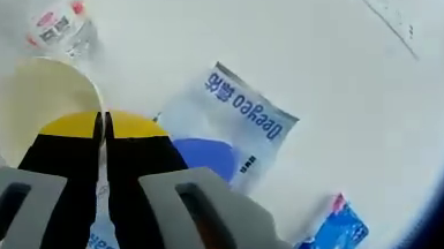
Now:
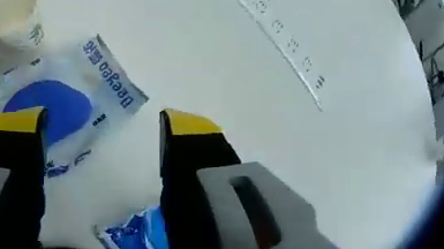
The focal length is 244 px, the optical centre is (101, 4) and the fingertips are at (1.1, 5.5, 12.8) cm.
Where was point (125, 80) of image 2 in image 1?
[270, 108]
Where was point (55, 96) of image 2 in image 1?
[191, 158]
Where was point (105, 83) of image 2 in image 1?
[246, 120]
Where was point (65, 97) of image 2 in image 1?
[203, 155]
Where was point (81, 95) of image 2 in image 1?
[219, 143]
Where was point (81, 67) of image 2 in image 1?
[211, 110]
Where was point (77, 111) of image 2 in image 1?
[220, 163]
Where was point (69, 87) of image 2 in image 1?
[204, 140]
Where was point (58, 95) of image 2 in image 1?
[194, 155]
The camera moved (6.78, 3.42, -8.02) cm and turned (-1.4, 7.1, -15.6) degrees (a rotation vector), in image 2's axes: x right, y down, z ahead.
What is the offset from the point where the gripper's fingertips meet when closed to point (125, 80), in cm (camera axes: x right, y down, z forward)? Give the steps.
Match in image 1: (270, 108)
Lens distortion: too large to triangulate
Depth ≈ 24.9 cm
Right of the camera ≈ 2.6 cm
Down from the camera ≈ 8.1 cm
From the fingertips = (right, down, depth) − fingertips = (2.6, 8.1, 24.9) − (1.1, 5.5, 12.8) = (1.5, 2.6, 12.1) cm
Is that point where the fingertips would close? no
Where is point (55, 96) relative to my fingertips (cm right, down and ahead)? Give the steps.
Match in image 1: (191, 158)
Lens distortion: too large to triangulate
Depth ≈ 25.3 cm
Right of the camera ≈ -5.1 cm
Down from the camera ≈ 10.2 cm
From the fingertips = (right, down, depth) − fingertips = (-5.1, 10.2, 25.3) − (1.1, 5.5, 12.8) = (-6.2, 4.7, 12.5) cm
Is that point where the fingertips would close? no
